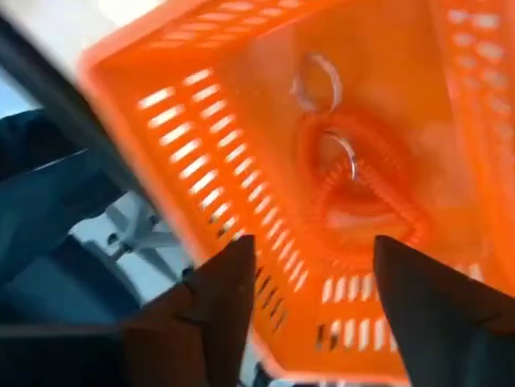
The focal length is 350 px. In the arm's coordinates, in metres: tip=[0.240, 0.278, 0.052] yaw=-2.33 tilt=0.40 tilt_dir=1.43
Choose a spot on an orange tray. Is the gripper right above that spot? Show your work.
Orange tray: at (188, 75)
Going straight down, the gripper lands at: (351, 168)
Gap right in the image ~ -0.065 m
Gap up in the image ~ 0.038 m
Image right, in the arm's axes = (cos(yaw), sin(yaw)) = (cos(-2.33), sin(-2.33)) = (-0.688, -0.725)
Image up, in the arm's axes = (-sin(yaw), cos(yaw)) = (0.725, -0.688)
Move = gap right * image right + gap up * image up = -0.065 * (-0.688, -0.725) + 0.038 * (0.725, -0.688) = (0.072, 0.021) m
Target = tip + move = (0.240, 0.278) + (0.072, 0.021) = (0.312, 0.299) m
Distance to move = sqrt(0.072**2 + 0.021**2) = 0.075 m
Lined up (within 0.02 m)? 0.075 >= 0.02, so no
